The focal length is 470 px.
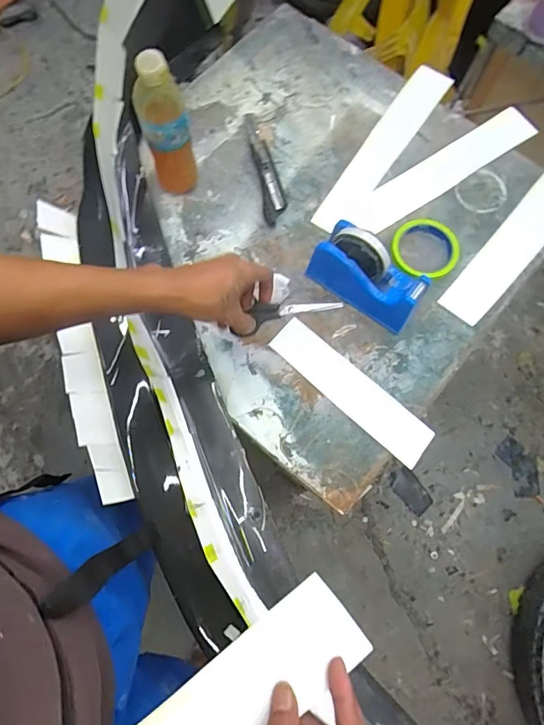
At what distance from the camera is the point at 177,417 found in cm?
57.1

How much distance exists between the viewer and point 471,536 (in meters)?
1.299

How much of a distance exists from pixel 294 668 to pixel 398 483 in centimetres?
106.2

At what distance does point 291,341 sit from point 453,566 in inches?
38.16

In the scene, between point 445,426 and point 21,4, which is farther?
point 21,4

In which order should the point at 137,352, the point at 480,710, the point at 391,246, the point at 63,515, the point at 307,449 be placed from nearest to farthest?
the point at 63,515, the point at 137,352, the point at 307,449, the point at 391,246, the point at 480,710

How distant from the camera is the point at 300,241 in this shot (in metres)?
0.713

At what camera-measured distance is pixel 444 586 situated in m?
1.262

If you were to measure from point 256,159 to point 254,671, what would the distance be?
2.209ft

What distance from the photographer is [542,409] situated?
1.398 meters

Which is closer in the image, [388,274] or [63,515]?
[63,515]

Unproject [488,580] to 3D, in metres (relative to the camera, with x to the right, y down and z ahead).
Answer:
(0.584, 0.589, 1.271)

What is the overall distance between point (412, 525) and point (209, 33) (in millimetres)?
1226

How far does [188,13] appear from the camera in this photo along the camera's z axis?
73.3cm

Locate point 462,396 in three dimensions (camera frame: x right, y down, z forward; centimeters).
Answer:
(57.2, 10.1, 140.9)

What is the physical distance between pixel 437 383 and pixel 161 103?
50.3 centimetres

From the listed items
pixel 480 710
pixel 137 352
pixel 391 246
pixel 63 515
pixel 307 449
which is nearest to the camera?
pixel 63 515

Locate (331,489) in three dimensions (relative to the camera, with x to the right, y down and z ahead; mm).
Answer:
(76, 163, 604)

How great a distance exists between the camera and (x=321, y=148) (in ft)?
2.485

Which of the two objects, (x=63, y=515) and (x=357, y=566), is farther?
(x=357, y=566)

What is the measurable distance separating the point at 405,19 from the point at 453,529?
1.452m

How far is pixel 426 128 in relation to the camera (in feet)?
2.523

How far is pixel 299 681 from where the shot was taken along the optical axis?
0.328 m
